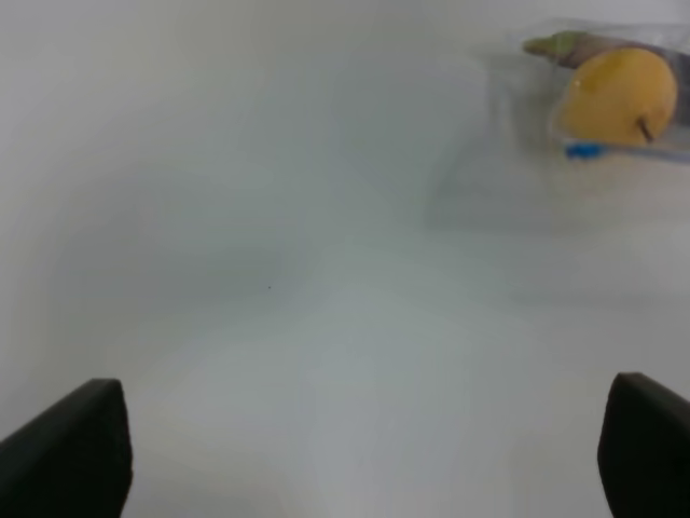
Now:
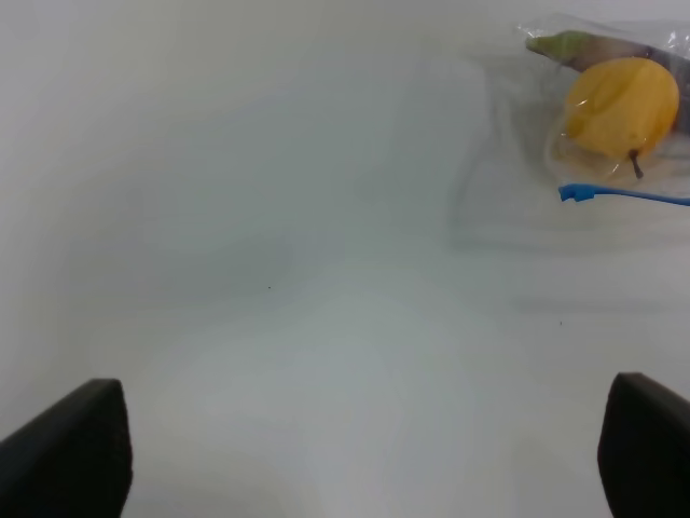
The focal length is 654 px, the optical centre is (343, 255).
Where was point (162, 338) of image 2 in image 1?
[160, 337]
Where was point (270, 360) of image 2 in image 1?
[269, 359]
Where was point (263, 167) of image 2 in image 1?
[260, 164]
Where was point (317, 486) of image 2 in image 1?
[318, 484]
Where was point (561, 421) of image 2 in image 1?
[562, 415]
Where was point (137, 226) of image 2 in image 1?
[133, 225]
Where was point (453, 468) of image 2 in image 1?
[454, 465]
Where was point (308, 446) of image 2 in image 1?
[309, 444]
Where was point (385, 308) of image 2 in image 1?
[384, 304]
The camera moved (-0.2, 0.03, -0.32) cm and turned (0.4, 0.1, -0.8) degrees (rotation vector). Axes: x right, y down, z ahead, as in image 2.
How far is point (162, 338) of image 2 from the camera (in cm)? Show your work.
In image 1: (160, 337)
Lens distortion: small
Corrected for the turn = (160, 337) rotated by (-0.4, -0.1, 0.8) degrees = (157, 339)
Parallax in x = 157 − 162 = -5 px, too small to triangulate
Estimated depth ≈ 43.3 cm
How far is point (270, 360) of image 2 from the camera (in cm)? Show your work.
In image 1: (269, 359)
Lens distortion: small
Corrected for the turn = (269, 359) rotated by (-0.4, -0.1, 0.8) degrees = (266, 363)
Parallax in x = 266 − 270 = -4 px, too small to triangulate
Estimated depth ≈ 42.2 cm
